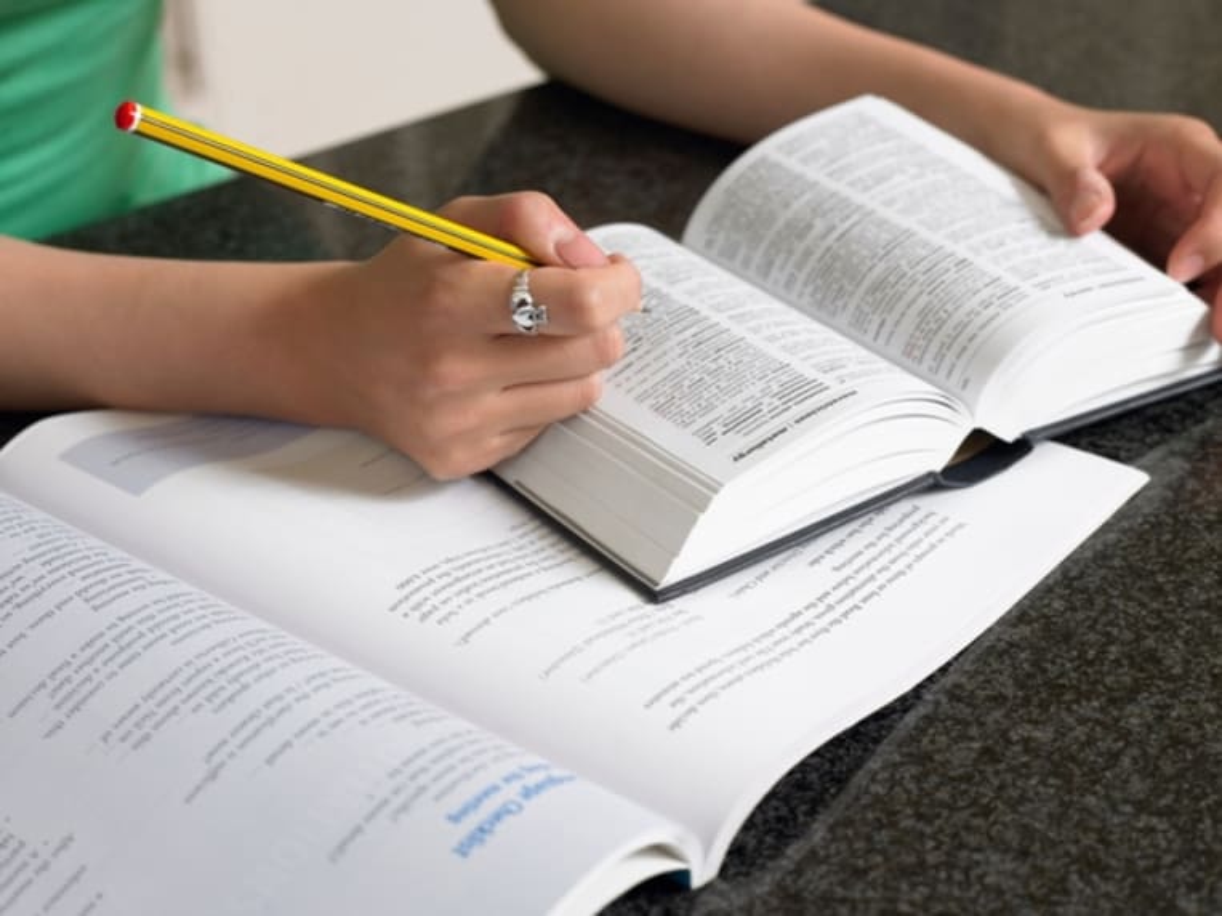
Question: Need depth of the yellow pencil at 317,184 from the camera. Give it in cm. Digits only.
Answer: 78.8

Question: From this photo, how wide is the yellow pencil at 317,184 (cm)? Digits only.
Answer: 0.8

